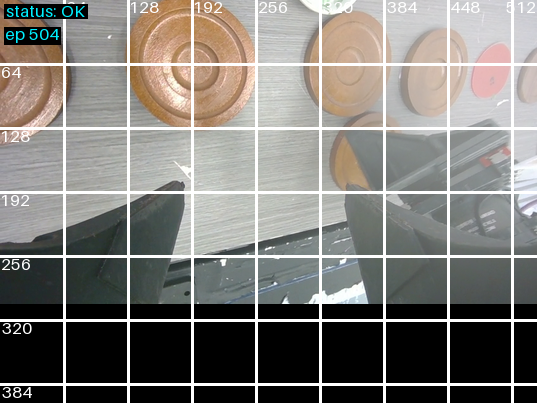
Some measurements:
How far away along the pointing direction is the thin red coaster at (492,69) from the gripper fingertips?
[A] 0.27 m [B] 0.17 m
[A] 0.27 m
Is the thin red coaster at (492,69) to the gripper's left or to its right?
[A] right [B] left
[A] right
